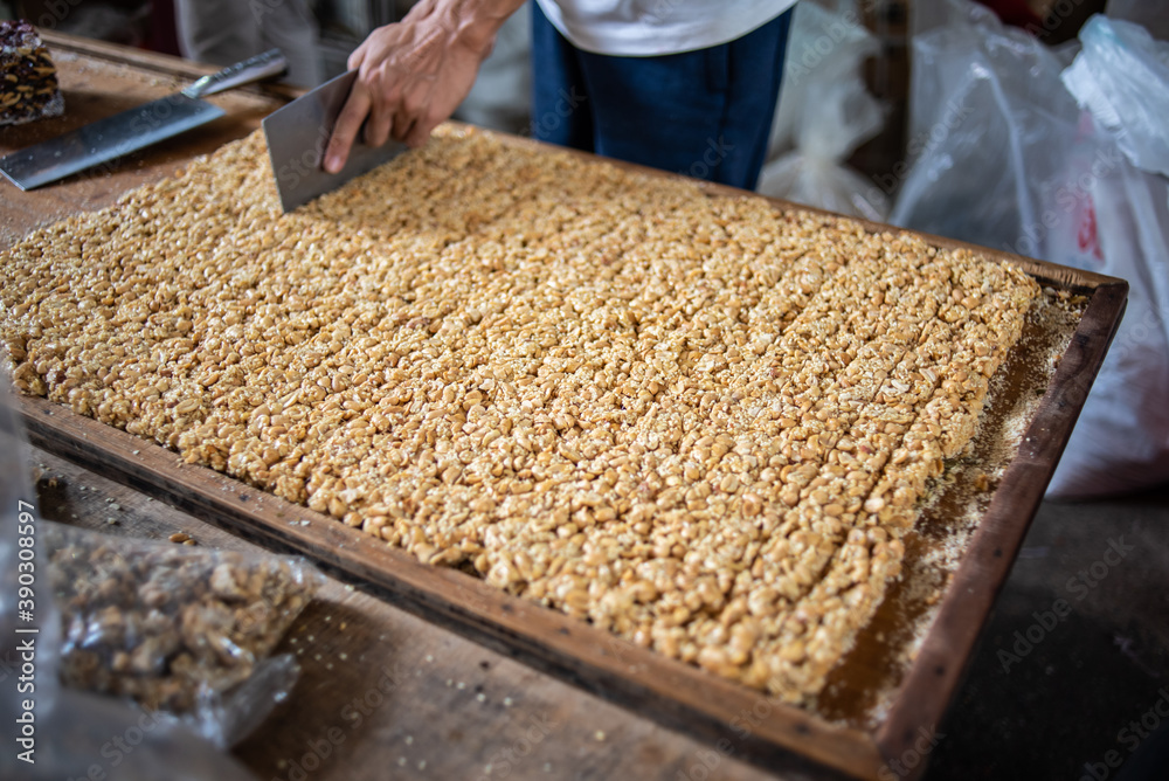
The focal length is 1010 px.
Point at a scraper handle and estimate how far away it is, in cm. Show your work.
Pixel: (240, 74)
Edge pixels: (184, 94), (284, 59)
Apparent size = sqrt((284 - 184)^2 + (94 - 59)^2) = 106 px
Actual size ≈ 12.1 cm
Depth = focal length * actual size / apparent size = 1010 * 12.1 / 106 = 115.3 cm
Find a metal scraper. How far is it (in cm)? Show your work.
Pixel: (311, 144)
Edge pixels: (281, 205), (357, 71)
Apparent size = sqrt((357 - 281)^2 + (205 - 71)^2) = 154 px
Actual size ≈ 14.7 cm
Depth = focal length * actual size / apparent size = 1010 * 14.7 / 154 = 96.4 cm
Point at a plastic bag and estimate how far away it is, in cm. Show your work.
Pixel: (178, 624)
Edge pixels: (52, 582), (295, 662)
Apparent size = sqrt((295 - 52)^2 + (662 - 582)^2) = 256 px
Actual size ≈ 15.8 cm
Depth = focal length * actual size / apparent size = 1010 * 15.8 / 256 = 62.3 cm
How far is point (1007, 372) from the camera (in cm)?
79.9
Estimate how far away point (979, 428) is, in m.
0.757
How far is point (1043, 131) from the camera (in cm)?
130.9
